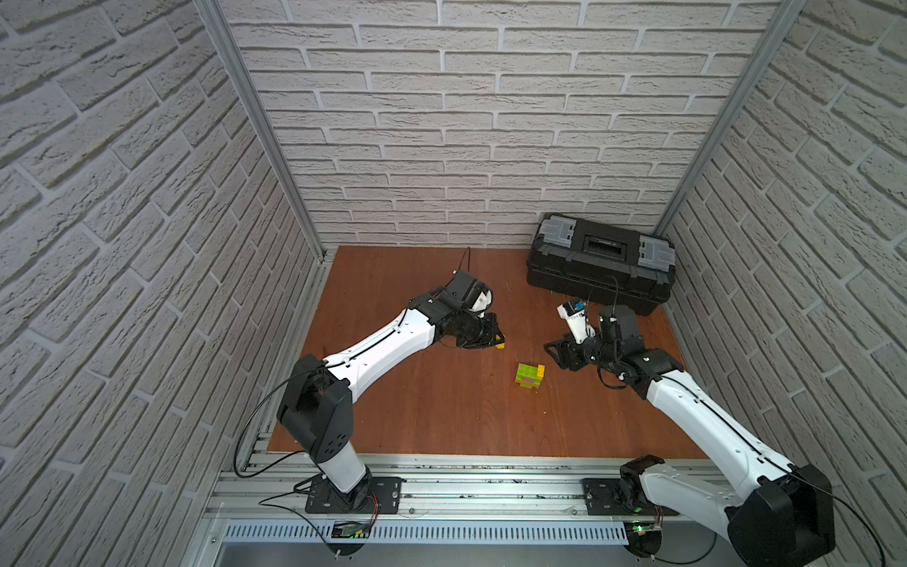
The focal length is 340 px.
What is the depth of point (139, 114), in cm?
56.3
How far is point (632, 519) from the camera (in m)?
0.74
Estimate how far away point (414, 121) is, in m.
0.90
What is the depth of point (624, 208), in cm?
112.9
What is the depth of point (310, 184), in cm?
105.4
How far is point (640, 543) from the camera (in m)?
0.72
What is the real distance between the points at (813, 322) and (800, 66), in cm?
51.8
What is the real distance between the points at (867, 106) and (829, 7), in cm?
23.1
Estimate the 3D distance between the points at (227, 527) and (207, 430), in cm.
20.5
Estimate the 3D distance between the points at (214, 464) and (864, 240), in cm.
132.6
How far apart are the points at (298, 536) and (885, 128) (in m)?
1.28
